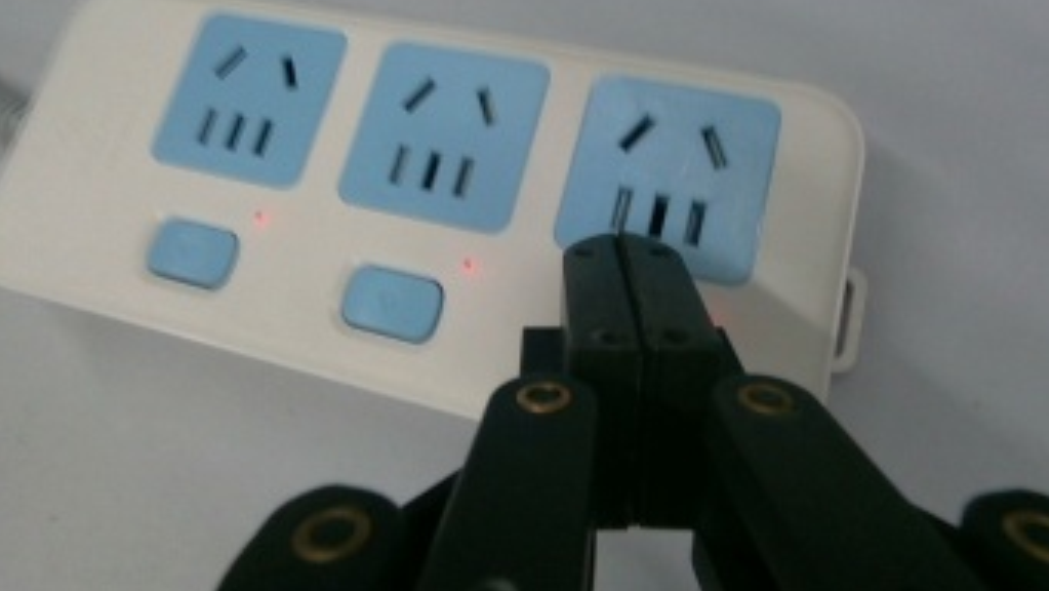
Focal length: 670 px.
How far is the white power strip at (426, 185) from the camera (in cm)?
12.4
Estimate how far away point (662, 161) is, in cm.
11.6
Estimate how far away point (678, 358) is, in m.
0.072
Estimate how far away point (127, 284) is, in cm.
12.6
